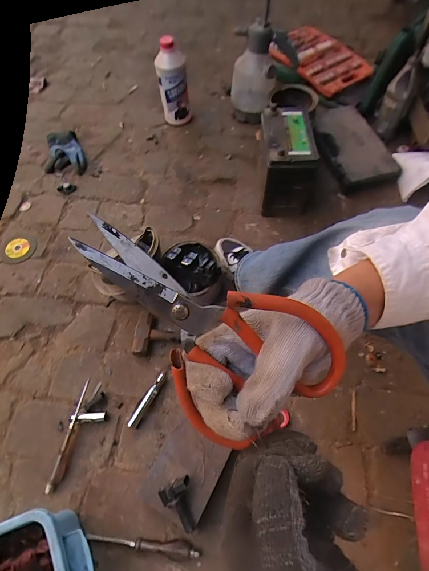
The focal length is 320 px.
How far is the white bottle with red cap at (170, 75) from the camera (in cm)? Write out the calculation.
Edges: (165, 34), (182, 125)
True size: about 26.2 cm
Apparent size = sqrt((182 - 165)^2 + (125 - 34)^2) = 93 px
Distance = focal length * true size / apparent size = 320 * 26.2 / 93 = 90.2 cm
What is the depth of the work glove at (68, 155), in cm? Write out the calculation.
Edges: (60, 132), (60, 171)
True size: about 11.9 cm
Apparent size = 171 - 132 = 39 px
Distance = focal length * true size / apparent size = 320 * 11.9 / 39 = 97.6 cm
